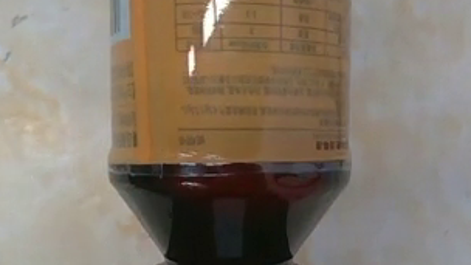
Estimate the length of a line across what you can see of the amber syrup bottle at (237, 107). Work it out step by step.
Physical span ≈ 4.0 cm
Edge pixels: (113, 107), (347, 107)
Apparent span = 347 - 113 = 234 px
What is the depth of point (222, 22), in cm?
10.4
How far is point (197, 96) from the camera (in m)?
0.106
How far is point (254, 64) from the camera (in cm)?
10.6
